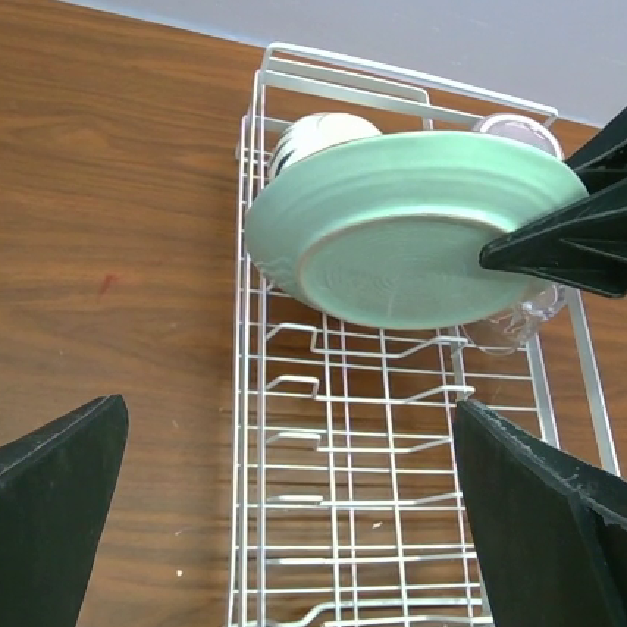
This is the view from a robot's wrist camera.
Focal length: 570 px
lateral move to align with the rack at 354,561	0.035 m right
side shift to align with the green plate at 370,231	0.035 m right
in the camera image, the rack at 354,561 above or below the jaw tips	below
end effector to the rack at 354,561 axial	0.065 m
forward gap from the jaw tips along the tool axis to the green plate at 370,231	0.140 m
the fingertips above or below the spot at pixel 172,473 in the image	above
